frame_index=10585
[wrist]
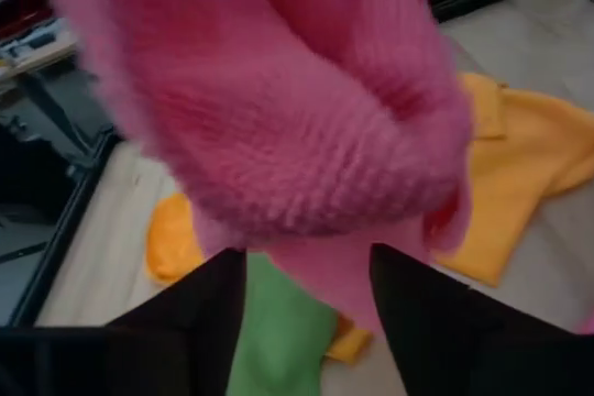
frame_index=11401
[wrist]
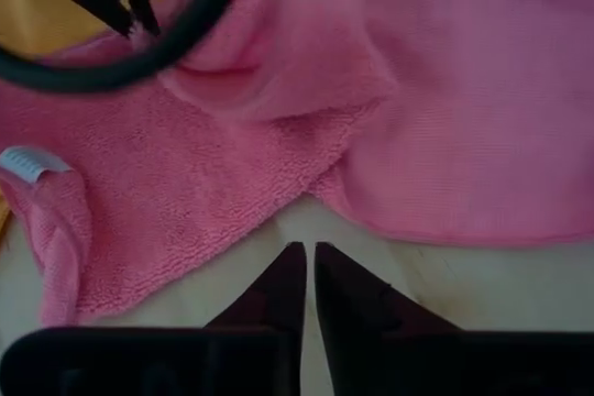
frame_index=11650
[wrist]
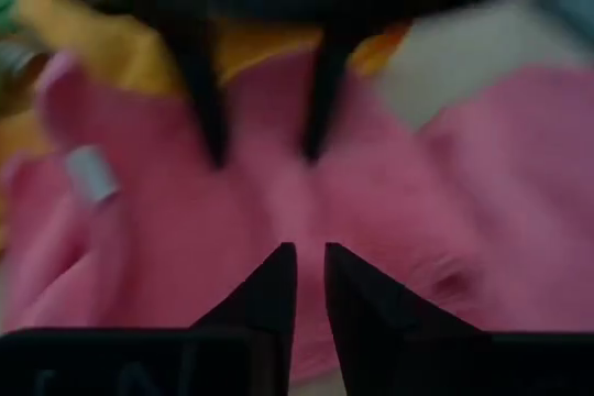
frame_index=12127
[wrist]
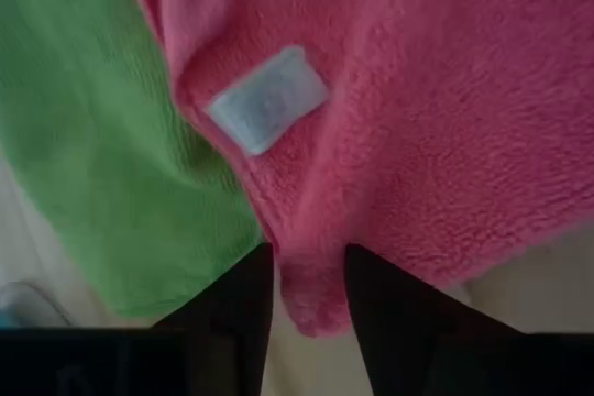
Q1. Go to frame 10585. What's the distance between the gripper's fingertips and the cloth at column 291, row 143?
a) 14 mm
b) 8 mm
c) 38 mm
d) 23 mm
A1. c

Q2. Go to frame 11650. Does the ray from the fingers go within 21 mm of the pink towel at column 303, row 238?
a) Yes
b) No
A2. a

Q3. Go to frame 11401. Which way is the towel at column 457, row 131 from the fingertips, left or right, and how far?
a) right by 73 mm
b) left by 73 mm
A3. a

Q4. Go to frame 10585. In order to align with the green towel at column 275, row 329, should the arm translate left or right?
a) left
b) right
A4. a

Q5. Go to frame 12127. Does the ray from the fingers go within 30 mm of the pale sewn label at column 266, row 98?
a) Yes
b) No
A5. b

